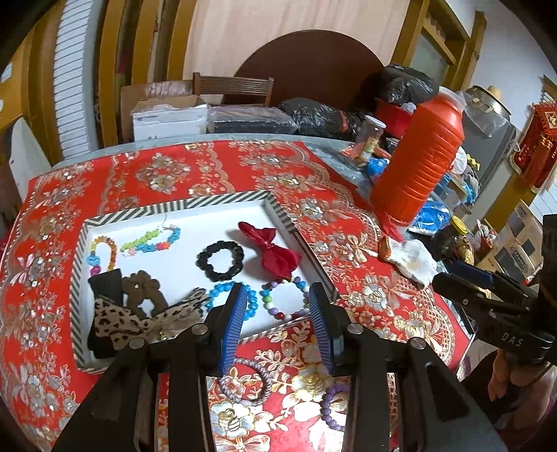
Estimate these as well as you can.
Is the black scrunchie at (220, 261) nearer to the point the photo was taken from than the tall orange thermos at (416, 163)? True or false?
true
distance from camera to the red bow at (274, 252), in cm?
30.0
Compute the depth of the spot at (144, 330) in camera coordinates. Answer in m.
0.177
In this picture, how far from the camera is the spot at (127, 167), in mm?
397
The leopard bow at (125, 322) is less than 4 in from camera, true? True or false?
false
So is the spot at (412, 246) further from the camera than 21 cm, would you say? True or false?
true
